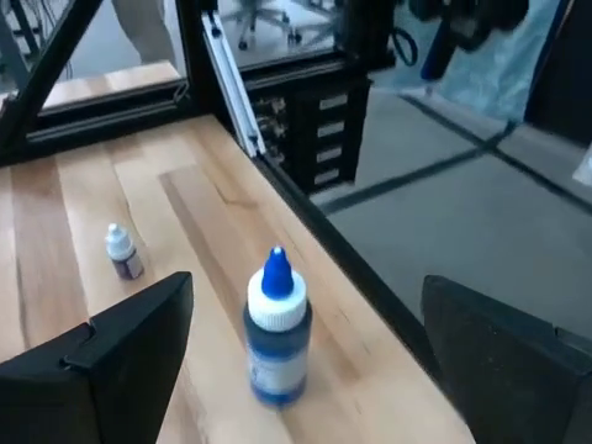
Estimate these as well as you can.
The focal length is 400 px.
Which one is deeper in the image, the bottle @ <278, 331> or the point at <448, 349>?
The bottle @ <278, 331>

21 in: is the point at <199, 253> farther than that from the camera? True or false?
False

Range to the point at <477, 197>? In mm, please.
1661 mm

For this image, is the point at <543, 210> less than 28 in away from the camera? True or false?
False

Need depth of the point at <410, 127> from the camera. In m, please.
2.066 m

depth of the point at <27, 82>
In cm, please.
37.0 cm

